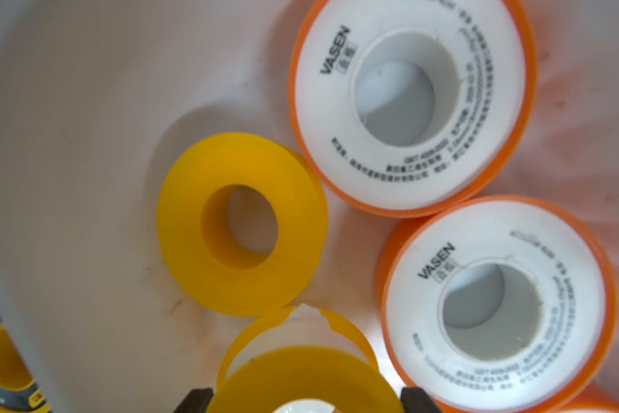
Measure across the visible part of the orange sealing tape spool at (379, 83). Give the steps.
Actual span: about 7.3 cm
Edges: (289, 83), (535, 83)
Span in pixels = 535 - 289 = 246 px
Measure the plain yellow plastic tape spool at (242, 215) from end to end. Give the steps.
Actual span: about 5.7 cm
Edges: (219, 311), (262, 138)
Span in pixels = sqrt((262 - 219)^2 + (311 - 138)^2) = 178 px
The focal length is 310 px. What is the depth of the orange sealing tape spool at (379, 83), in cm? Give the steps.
Depth = focal length * actual span / span in pixels = 310 * 7.3 / 246 = 9.2 cm
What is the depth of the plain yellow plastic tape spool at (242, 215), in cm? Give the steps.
Depth = focal length * actual span / span in pixels = 310 * 5.7 / 178 = 9.9 cm
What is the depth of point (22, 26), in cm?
6.5
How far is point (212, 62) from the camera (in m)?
0.108
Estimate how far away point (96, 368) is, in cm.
8.1
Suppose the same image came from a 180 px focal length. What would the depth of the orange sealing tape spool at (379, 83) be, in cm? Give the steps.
Depth = focal length * actual span / span in pixels = 180 * 7.3 / 246 = 5.3 cm
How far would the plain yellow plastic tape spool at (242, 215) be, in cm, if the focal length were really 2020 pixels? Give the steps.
Depth = focal length * actual span / span in pixels = 2020 * 5.7 / 178 = 64.7 cm
